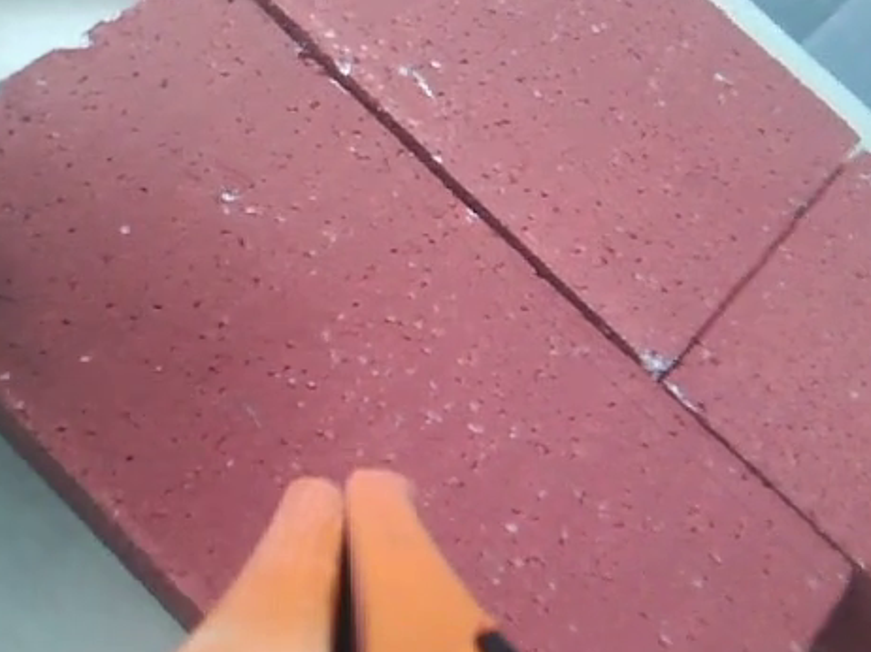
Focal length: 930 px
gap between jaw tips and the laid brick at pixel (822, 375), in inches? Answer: 7.1
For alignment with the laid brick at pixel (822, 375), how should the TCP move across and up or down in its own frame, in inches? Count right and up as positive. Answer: 5.0, -1.4
